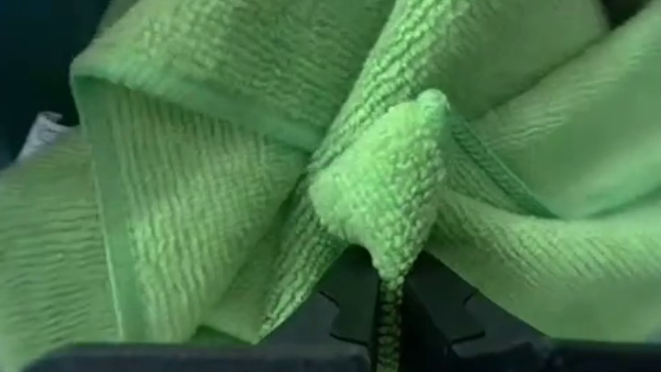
Range to the point at (407,196)? Answer: about 85 millimetres
Please report the distance between the lens and the point at (347,85). Answer: about 103 millimetres
Out of the point at (492,321) and the point at (650,110), which one is the farther away? Answer: the point at (650,110)
Depth to the point at (314,276), please. Answer: about 102 millimetres
Tell me how far into the scene the point at (107,253) sits, measured from the camera. Answer: about 94 millimetres
Is the point at (651,244) in excess of 160 millimetres from the lens? Answer: no
